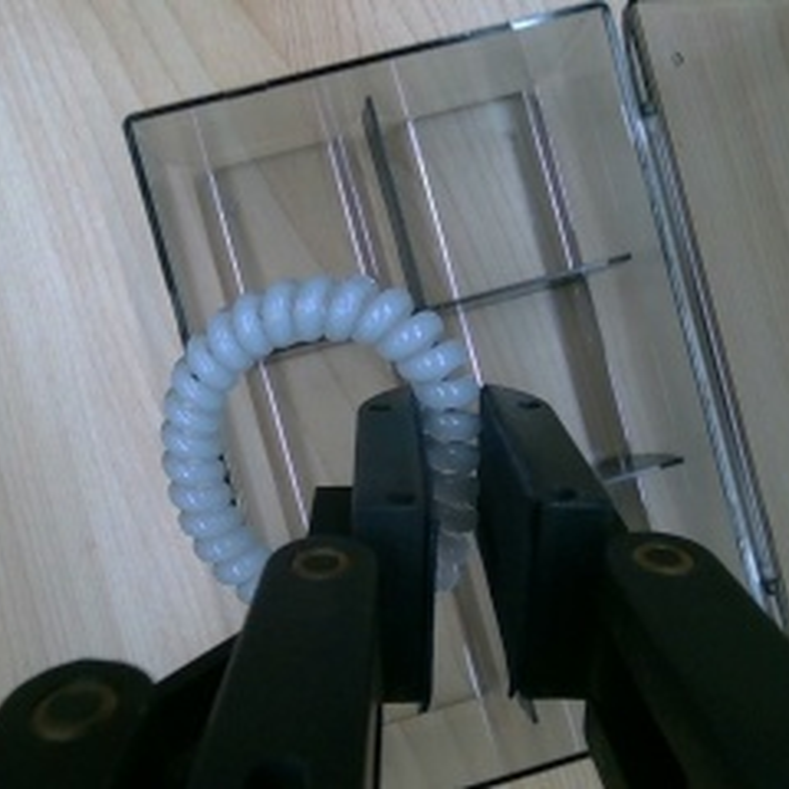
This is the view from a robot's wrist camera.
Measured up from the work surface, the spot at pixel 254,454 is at 0 cm.
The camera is 22 cm above the work surface.
